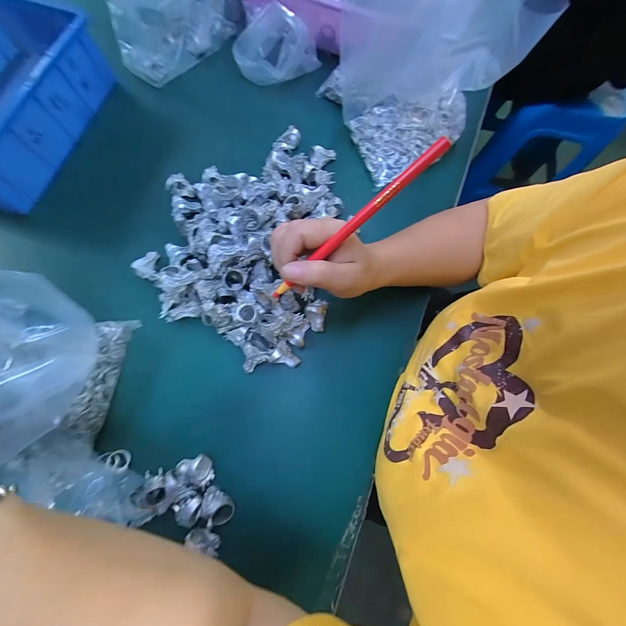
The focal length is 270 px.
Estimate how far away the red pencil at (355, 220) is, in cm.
20.7
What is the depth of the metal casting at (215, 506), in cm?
27.9
